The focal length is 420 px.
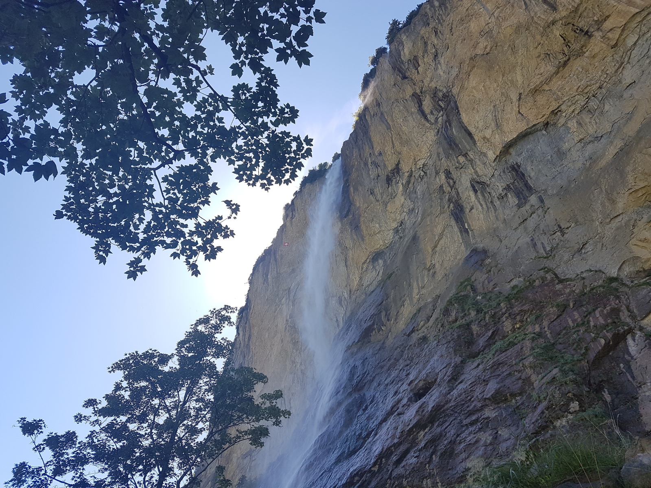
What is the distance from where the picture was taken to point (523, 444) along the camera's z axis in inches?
243

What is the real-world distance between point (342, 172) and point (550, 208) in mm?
16568

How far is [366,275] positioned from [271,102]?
1337 centimetres

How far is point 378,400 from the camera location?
1183cm

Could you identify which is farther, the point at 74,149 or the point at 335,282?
the point at 335,282

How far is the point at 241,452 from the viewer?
28812 millimetres

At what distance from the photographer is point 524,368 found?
7625 millimetres

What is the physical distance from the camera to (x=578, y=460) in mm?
4344

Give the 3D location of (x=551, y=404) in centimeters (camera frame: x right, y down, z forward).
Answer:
(359, 256, 662)

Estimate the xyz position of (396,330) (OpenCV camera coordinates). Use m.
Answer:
(2.42, 2.92, 14.09)

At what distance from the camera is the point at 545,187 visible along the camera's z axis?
10.3m

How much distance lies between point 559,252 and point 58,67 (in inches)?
400

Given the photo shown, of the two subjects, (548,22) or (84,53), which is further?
(548,22)

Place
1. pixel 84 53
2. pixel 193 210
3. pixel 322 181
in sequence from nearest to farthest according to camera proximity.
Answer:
pixel 84 53
pixel 193 210
pixel 322 181

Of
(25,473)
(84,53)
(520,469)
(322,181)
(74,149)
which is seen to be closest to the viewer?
(520,469)

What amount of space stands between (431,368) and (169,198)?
7.26 m

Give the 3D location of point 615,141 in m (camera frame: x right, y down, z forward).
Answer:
(6.16, -2.18, 8.84)

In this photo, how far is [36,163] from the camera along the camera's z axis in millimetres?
5953

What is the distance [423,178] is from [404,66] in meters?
5.44

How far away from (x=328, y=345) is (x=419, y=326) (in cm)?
1108

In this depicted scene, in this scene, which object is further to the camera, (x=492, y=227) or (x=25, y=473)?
(x=25, y=473)

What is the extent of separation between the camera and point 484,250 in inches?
450

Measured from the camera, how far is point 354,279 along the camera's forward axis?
21.4m
